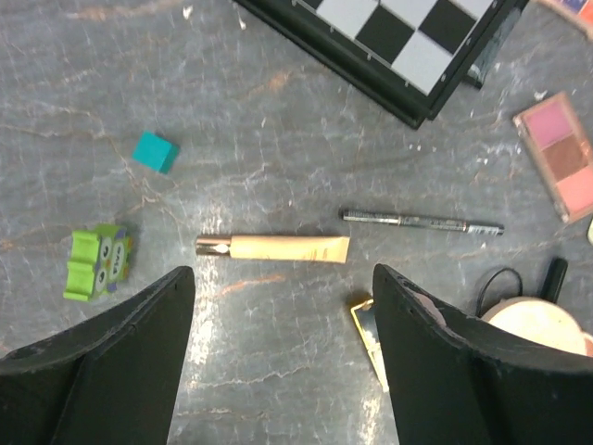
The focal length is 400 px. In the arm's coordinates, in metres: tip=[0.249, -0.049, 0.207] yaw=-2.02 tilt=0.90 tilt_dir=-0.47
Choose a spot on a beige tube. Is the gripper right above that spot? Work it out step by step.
Beige tube: pixel (286, 248)
Where the gripper would land: (278, 249)
Gap right in the image ≈ 0.007 m
Gap up in the image ≈ 0.001 m
Image right, in the arm's axes = (cos(yaw), sin(yaw)) = (cos(-2.02), sin(-2.02)) = (-0.434, -0.901)
Image up, in the arm's axes = (-sin(yaw), cos(yaw)) = (0.901, -0.434)
Move = gap right × image right + gap up × image up = 0.007 × (-0.434, -0.901) + 0.001 × (0.901, -0.434) = (-0.002, -0.007) m
New position = tip + move = (0.249, -0.049) + (-0.002, -0.007) = (0.247, -0.056) m
Distance to move = √((-0.002)² + (-0.007)²) = 0.007 m
Lined up (within 0.02 m)? 0.007 < 0.02, so yes
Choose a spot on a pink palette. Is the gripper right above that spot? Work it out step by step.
Pink palette: pixel (562, 156)
Where the gripper would land: (278, 249)
Gap right in the image ≈ 0.248 m
Gap up in the image ≈ 0.078 m
Image right, in the arm's axes = (cos(yaw), sin(yaw)) = (cos(-2.02), sin(-2.02)) = (-0.434, -0.901)
Image up, in the arm's axes = (-sin(yaw), cos(yaw)) = (0.901, -0.434)
Move = gap right × image right + gap up × image up = 0.248 × (-0.434, -0.901) + 0.078 × (0.901, -0.434) = (-0.037, -0.257) m
New position = tip + move = (0.249, -0.049) + (-0.037, -0.257) = (0.212, -0.306) m
Distance to move = √((-0.037)² + (-0.257)²) = 0.260 m
Lined up (within 0.02 m)? 0.260 ≥ 0.02, so no
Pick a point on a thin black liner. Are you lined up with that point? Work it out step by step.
Thin black liner: pixel (421, 222)
Where the gripper would land: (278, 249)
Gap right in the image ≈ 0.122 m
Gap up in the image ≈ 0.022 m
Image right, in the arm's axes = (cos(yaw), sin(yaw)) = (cos(-2.02), sin(-2.02)) = (-0.434, -0.901)
Image up, in the arm's axes = (-sin(yaw), cos(yaw)) = (0.901, -0.434)
Move = gap right × image right + gap up × image up = 0.122 × (-0.434, -0.901) + 0.022 × (0.901, -0.434) = (-0.033, -0.119) m
New position = tip + move = (0.249, -0.049) + (-0.033, -0.119) = (0.216, -0.168) m
Distance to move = √((-0.033)² + (-0.119)²) = 0.123 m
Lined up (within 0.02 m)? 0.123 ≥ 0.02, so no
